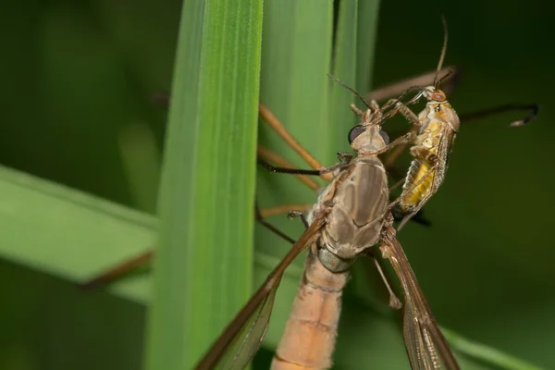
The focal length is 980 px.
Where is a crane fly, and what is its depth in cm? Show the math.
Location: (265, 154)
Edge pixels: (79, 285), (428, 74)
Apparent size = sqrt((428 - 79)**2 + (285 - 74)**2) = 408 px
Physical size ~ 1.8 cm
Distance from the camera = focal length * physical size / apparent size = 980 * 1.8 / 408 = 4.3 cm
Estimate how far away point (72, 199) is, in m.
0.04
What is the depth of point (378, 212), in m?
0.04
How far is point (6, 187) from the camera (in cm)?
4.2
